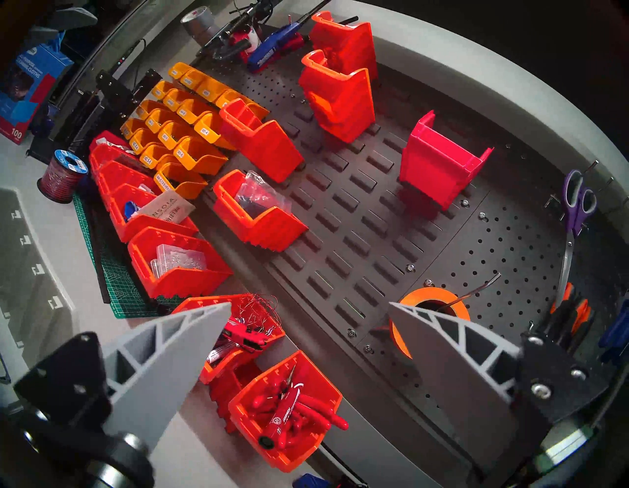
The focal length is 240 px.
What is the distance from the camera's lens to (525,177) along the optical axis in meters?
0.37

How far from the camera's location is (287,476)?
329mm

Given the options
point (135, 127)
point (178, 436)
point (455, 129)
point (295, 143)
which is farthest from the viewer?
point (135, 127)

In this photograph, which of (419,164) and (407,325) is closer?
(407,325)

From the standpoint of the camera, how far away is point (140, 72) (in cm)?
104.4

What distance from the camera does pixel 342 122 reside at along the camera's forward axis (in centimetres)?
41.0

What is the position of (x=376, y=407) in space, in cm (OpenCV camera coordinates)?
(11.3, 28.2, 37.6)

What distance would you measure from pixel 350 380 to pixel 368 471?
15.4 centimetres

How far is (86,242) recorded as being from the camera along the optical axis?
42.2 centimetres

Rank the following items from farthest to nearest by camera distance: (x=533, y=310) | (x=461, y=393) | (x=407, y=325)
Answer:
1. (x=533, y=310)
2. (x=407, y=325)
3. (x=461, y=393)

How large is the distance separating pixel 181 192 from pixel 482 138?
2.073 feet

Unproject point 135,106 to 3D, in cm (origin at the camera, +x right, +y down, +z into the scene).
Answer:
(-48.2, -37.4, 56.9)

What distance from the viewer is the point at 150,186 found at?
552 mm

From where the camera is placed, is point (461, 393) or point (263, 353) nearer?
point (461, 393)

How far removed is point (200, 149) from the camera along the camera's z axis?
0.56 meters

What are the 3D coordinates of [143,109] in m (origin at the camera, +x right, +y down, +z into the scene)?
(-0.493, -0.393, 0.620)

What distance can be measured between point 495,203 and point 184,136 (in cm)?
66.8

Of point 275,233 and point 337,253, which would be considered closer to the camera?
point 275,233

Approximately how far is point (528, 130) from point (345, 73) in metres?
0.46

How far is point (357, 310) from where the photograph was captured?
0.42m

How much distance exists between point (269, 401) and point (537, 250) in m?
0.48

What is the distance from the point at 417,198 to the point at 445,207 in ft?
0.18

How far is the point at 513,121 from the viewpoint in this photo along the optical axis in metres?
0.48
